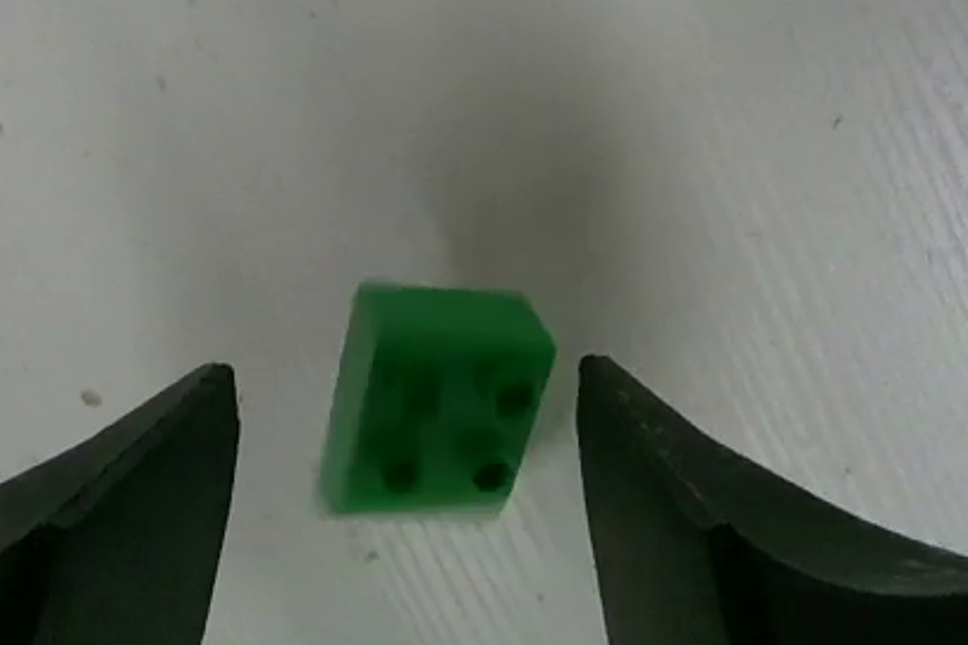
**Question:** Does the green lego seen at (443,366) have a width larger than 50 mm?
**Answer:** No

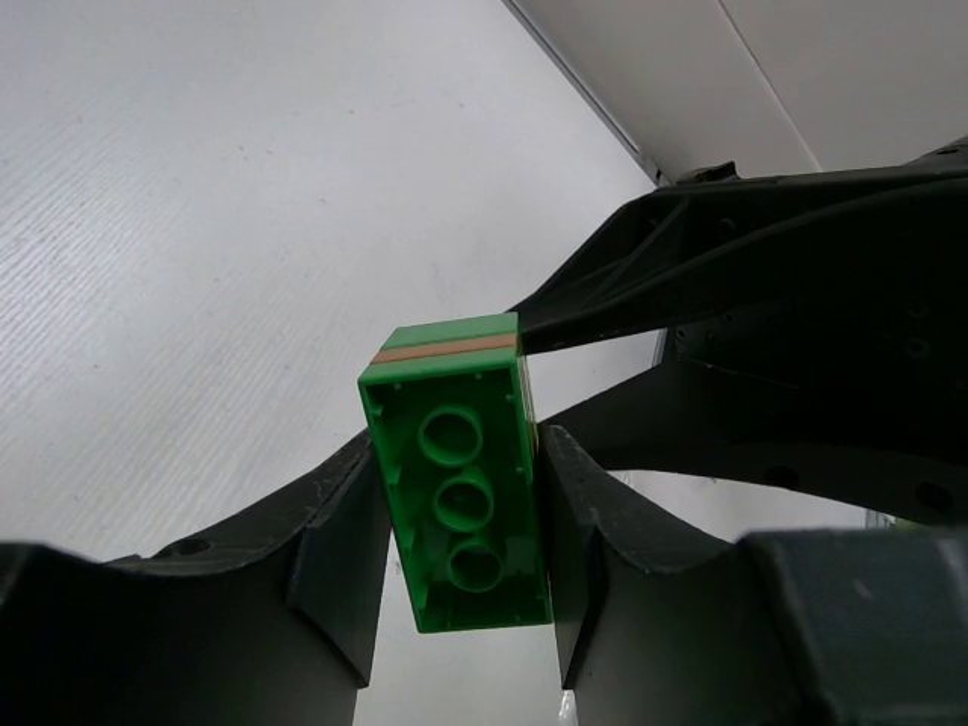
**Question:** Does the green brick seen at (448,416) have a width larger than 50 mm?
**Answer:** No

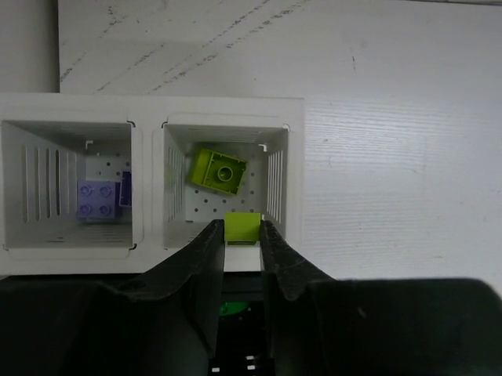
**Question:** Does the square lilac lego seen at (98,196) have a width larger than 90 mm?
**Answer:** No

